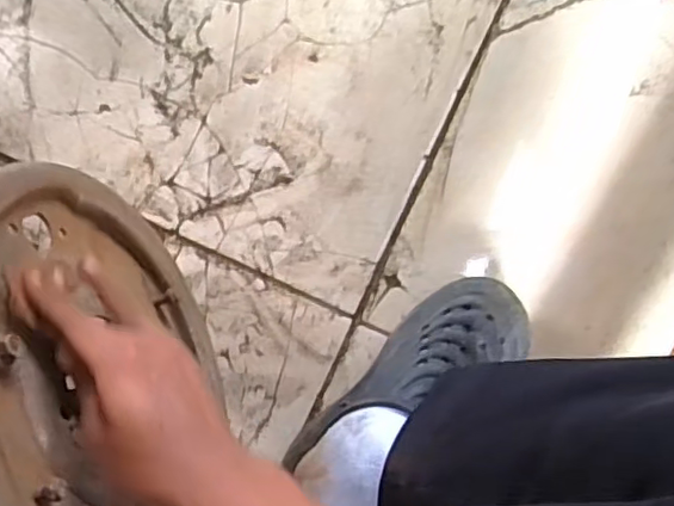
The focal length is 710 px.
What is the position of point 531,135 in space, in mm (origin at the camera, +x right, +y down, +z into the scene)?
(169, -102, 675)

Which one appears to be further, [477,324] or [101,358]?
[477,324]

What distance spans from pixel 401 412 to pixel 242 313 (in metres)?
0.167

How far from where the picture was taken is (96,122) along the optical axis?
1.959ft

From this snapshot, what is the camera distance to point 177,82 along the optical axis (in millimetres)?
607

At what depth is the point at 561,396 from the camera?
0.446 m

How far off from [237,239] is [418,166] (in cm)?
17.3

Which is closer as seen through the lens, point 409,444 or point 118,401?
point 118,401

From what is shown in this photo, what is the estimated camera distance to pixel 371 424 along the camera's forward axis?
55.5 centimetres

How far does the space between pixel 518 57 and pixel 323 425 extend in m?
0.364

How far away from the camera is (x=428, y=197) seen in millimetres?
662

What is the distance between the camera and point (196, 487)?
1.176 feet

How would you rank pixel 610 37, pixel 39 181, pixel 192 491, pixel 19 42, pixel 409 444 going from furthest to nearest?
pixel 610 37
pixel 19 42
pixel 409 444
pixel 39 181
pixel 192 491

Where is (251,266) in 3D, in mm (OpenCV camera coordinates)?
(-77, 13, 629)

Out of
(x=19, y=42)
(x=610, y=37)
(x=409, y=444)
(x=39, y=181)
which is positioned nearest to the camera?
(x=39, y=181)

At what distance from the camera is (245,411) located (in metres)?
0.630

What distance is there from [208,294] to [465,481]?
0.901 ft

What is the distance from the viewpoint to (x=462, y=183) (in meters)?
0.667

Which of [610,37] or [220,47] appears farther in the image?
[610,37]

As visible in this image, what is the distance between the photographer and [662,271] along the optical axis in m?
0.713

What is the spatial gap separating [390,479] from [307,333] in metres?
0.169

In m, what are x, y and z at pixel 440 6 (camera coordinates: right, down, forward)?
(0.085, -0.209, 0.649)

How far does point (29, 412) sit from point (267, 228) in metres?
0.290
